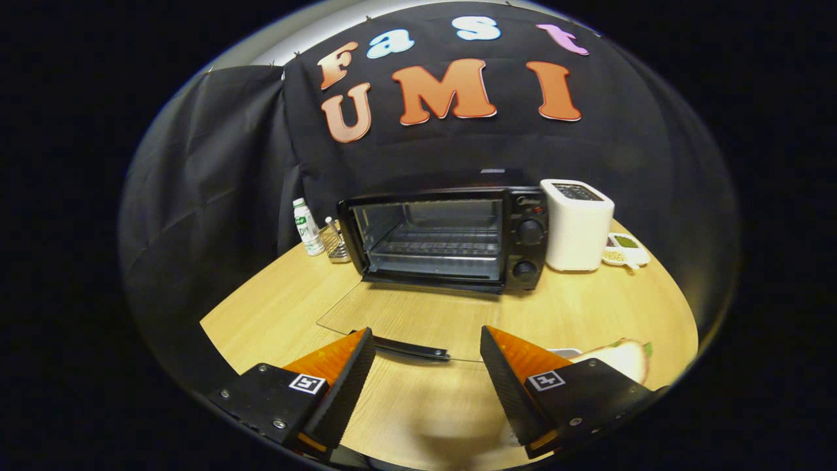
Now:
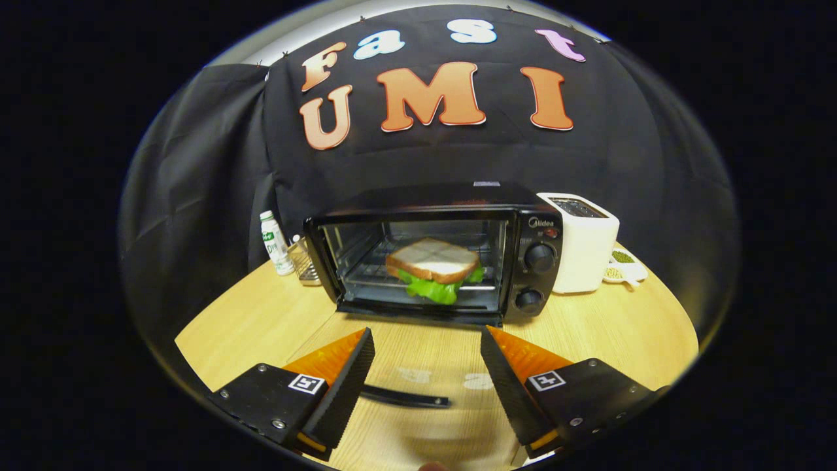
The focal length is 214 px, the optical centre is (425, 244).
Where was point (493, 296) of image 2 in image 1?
[494, 267]
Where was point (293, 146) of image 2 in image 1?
[318, 140]
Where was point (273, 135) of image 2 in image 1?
[296, 130]
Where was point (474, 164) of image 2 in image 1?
[488, 154]
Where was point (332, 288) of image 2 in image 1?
[359, 261]
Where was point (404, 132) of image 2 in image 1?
[421, 125]
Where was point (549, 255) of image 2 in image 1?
[537, 228]
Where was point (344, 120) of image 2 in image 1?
[365, 115]
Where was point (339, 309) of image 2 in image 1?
[364, 279]
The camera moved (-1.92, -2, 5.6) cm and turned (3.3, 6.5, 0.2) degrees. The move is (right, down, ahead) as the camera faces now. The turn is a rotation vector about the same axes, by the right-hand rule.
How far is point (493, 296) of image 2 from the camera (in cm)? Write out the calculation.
Match in image 1: (494, 267)
Lens distortion: too large to triangulate
Depth by eye ≈ 27.2 cm
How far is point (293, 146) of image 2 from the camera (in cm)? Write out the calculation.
Match in image 1: (318, 140)
Lens distortion: too large to triangulate
Depth by eye ≈ 68.8 cm
